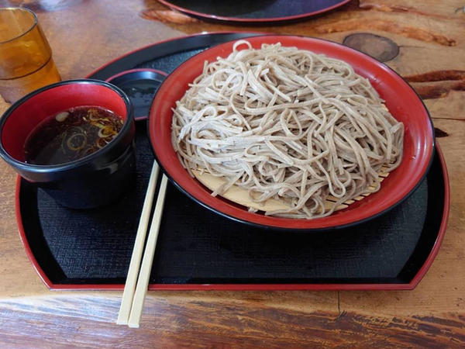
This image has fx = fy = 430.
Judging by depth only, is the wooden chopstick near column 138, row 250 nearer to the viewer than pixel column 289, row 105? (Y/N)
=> Y
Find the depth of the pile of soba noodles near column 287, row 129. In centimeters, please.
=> About 40.7 cm from the camera.
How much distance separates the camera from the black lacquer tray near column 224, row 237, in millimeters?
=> Somewhere near 387 mm.
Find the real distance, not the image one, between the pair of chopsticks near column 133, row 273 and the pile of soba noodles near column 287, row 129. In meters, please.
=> It comes to 0.189 m.
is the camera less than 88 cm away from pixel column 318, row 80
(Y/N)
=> Y
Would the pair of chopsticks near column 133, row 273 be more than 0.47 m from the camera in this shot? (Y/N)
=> N
